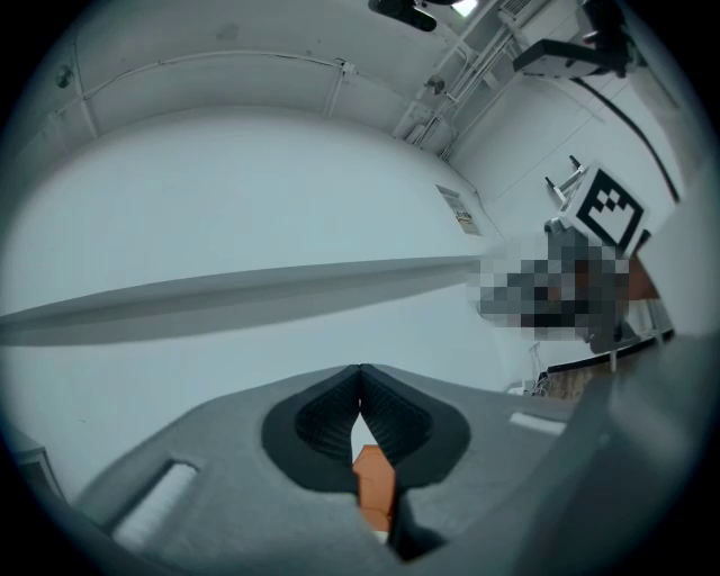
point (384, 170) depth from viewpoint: 41.2 in.
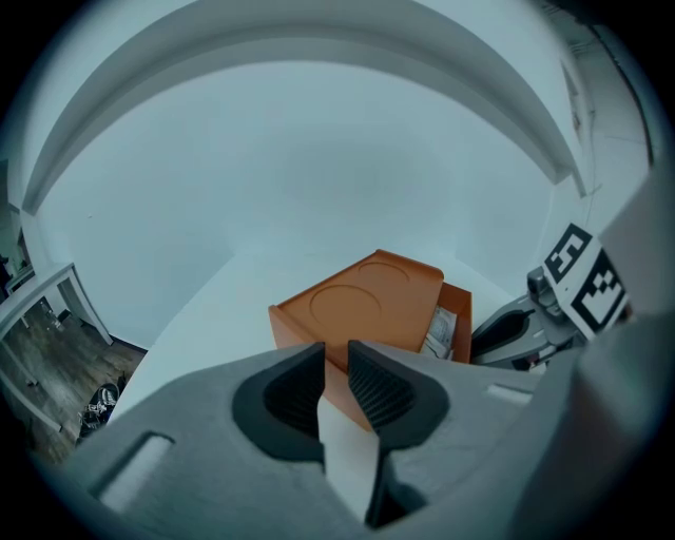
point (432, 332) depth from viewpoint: 8.0 in.
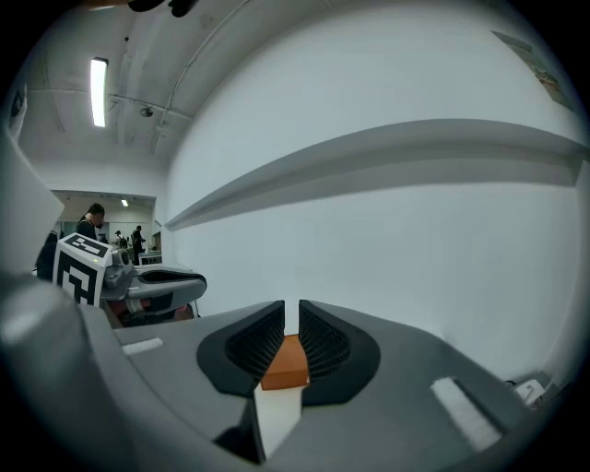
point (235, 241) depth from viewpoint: 37.8 in.
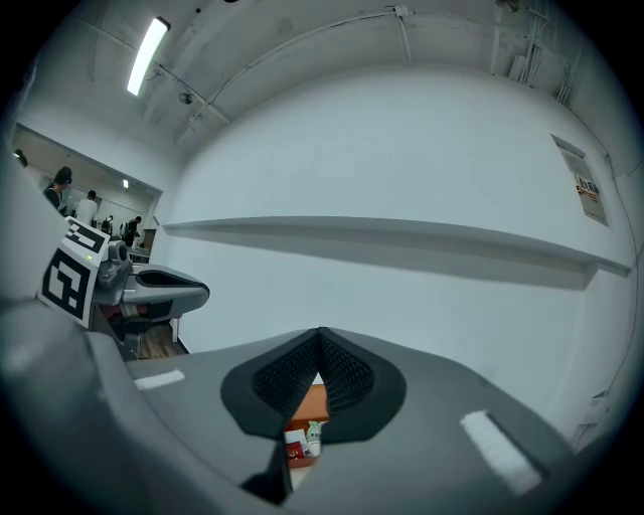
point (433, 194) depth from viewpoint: 17.7 in.
